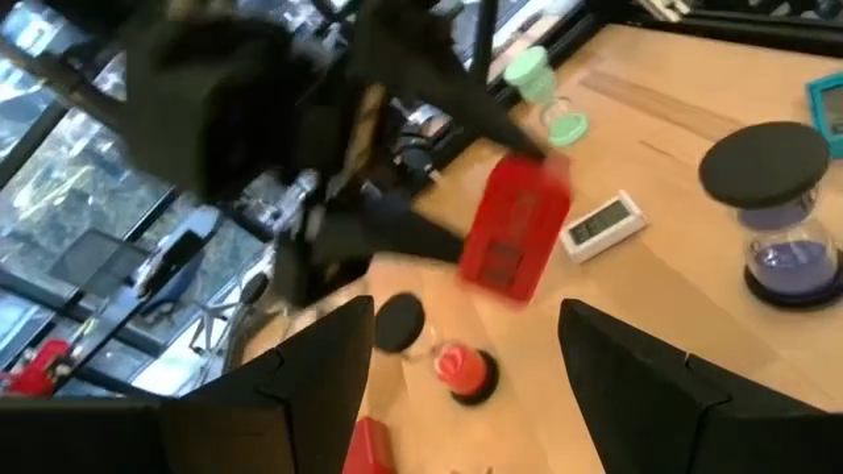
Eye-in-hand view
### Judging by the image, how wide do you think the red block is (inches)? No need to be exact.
1 inch

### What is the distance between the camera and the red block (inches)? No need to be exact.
6 inches

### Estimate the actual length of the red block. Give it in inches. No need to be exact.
2 inches

